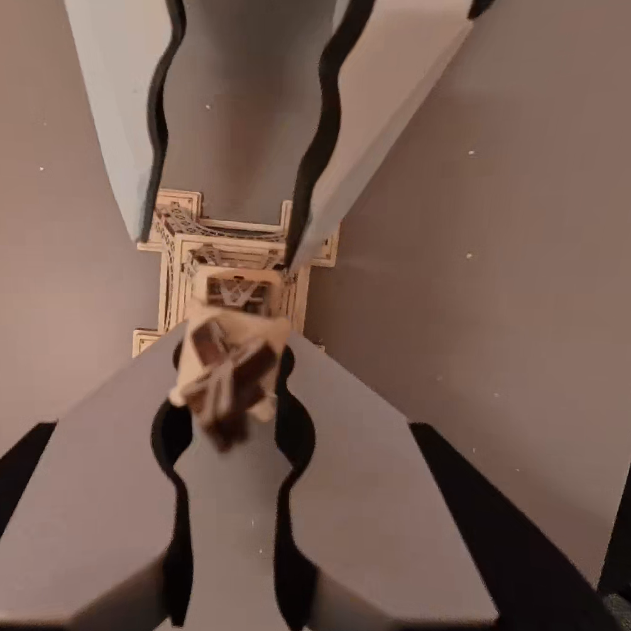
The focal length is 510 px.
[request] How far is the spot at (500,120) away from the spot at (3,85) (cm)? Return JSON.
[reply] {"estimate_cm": 20}
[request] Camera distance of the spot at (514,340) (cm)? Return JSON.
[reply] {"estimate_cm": 25}
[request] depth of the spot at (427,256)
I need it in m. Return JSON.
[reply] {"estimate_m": 0.24}
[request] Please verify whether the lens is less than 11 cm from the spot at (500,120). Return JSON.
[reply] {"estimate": false}
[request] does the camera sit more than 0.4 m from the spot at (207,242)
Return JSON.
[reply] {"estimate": false}
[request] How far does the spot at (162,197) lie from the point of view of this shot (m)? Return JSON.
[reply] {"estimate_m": 0.21}
